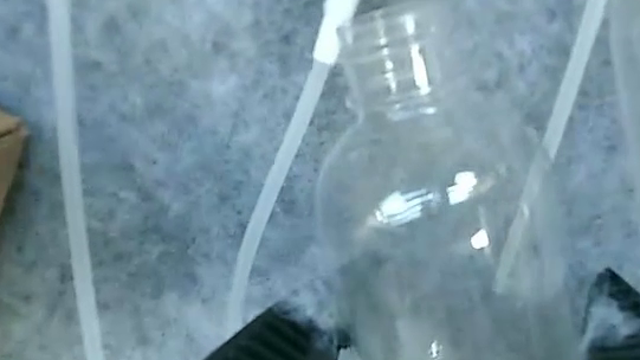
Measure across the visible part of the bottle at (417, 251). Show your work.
Actual size ≈ 4.7 cm
Endpoints: (340, 271), (556, 217)
Size in the image = √((556 - 340)² + (271 - 217)²) = 223 px
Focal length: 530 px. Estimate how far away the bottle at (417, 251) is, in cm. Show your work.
Distance from the camera = focal length · actual size / size in the image = 530 · 4.7 / 223 = 11.2 cm
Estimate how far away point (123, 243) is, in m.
0.124
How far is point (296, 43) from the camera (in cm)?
10.2
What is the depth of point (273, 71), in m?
0.104
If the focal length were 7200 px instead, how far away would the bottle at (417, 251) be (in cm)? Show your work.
Distance from the camera = focal length · actual size / size in the image = 7200 · 4.7 / 223 = 151.7 cm
